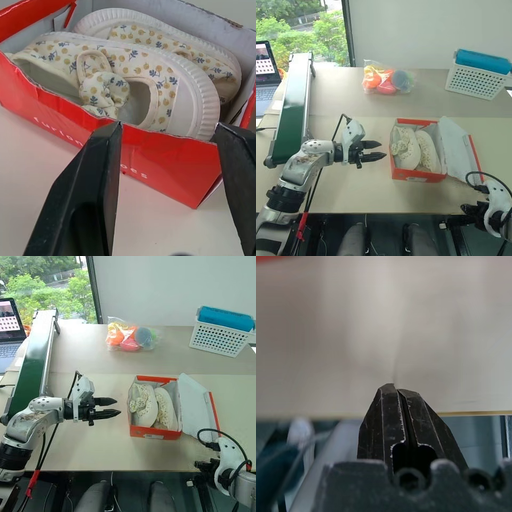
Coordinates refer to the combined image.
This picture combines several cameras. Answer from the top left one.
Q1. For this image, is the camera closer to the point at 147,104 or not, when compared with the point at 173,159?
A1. No

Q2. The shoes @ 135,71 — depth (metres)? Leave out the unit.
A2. 0.206

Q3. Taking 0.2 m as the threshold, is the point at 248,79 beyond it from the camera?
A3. Yes

